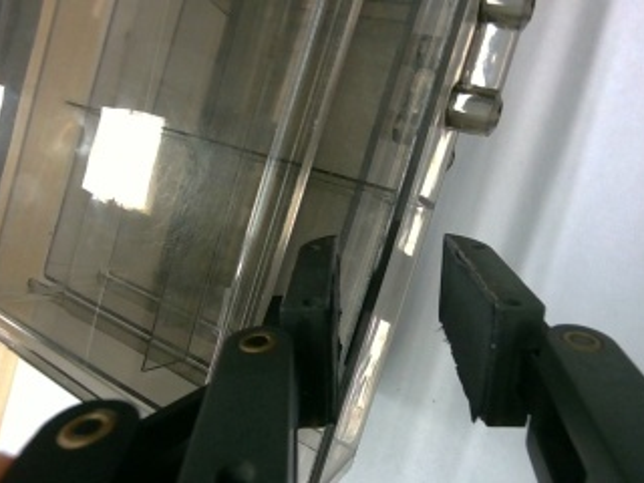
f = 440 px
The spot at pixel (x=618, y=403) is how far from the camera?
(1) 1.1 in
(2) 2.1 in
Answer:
2
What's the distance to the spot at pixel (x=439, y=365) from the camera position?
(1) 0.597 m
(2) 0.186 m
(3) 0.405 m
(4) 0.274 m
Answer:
2
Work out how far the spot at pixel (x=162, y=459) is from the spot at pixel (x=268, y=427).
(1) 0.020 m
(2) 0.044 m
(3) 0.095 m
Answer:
1
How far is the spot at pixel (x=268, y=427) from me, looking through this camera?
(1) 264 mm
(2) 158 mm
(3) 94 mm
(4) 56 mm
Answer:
4
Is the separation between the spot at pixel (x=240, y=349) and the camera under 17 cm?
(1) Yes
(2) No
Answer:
1
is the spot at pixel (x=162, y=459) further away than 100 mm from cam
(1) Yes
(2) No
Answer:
2
